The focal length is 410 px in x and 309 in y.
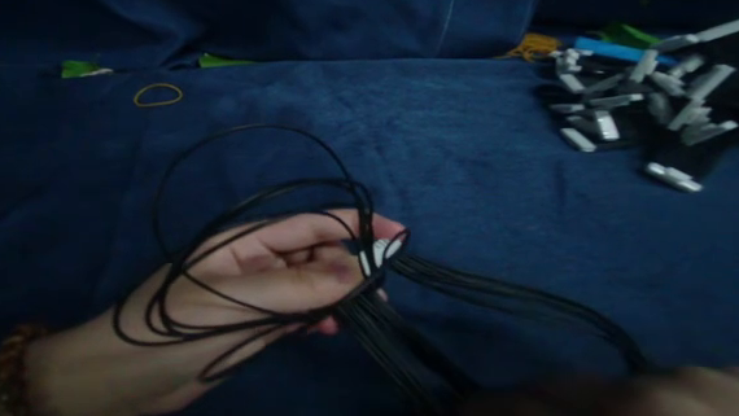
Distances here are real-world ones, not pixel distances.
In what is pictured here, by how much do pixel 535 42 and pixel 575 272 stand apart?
0.37 metres

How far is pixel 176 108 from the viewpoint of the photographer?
0.32 meters

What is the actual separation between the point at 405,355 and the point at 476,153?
205 millimetres

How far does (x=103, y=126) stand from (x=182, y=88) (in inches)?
3.36

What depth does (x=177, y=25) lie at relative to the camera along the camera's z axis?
33.0 cm

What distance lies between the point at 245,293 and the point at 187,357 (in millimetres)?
33

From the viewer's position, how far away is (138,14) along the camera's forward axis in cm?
30.7

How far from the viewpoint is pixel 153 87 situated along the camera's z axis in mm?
333

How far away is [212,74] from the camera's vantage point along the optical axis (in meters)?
0.35

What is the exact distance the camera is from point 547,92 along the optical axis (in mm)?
399

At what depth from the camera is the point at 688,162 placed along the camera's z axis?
0.33m

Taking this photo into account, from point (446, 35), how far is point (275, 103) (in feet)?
0.62

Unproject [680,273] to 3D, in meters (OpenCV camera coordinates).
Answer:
(0.159, 0.040, 0.272)

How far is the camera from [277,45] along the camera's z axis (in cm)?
36.4

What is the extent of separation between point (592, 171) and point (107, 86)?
415 mm

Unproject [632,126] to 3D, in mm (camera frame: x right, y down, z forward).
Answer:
(188, -83, 333)

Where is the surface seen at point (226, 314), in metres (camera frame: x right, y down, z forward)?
(-0.048, 0.046, 0.145)

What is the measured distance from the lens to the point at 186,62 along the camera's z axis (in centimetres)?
36.0
